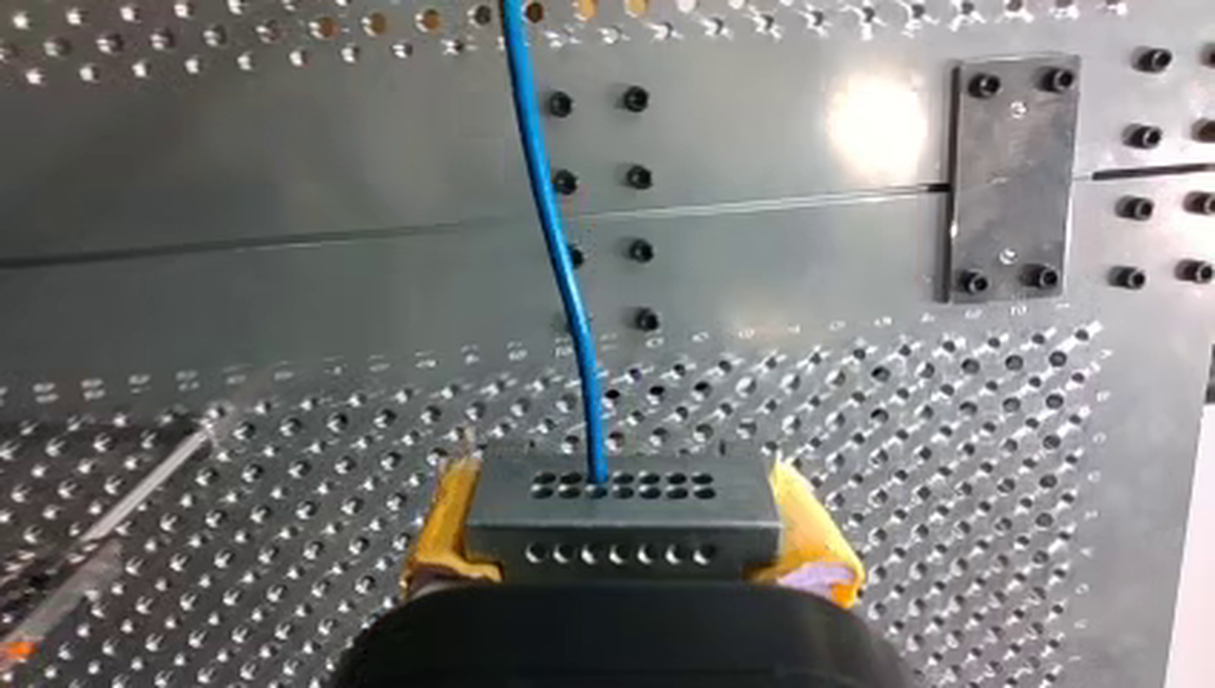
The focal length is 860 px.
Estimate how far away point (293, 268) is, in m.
0.357
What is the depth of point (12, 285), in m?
0.352
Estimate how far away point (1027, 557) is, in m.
0.417
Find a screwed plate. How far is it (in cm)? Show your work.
Position in the image: (1012, 179)
Endpoints: (1003, 299), (1017, 58)
Apparent span = √((1017 - 1003)² + (299 - 58)²) = 241 px
True span ≈ 9.8 cm
Distance = focal length × true span / apparent span = 860 × 9.8 / 241 = 35.0 cm
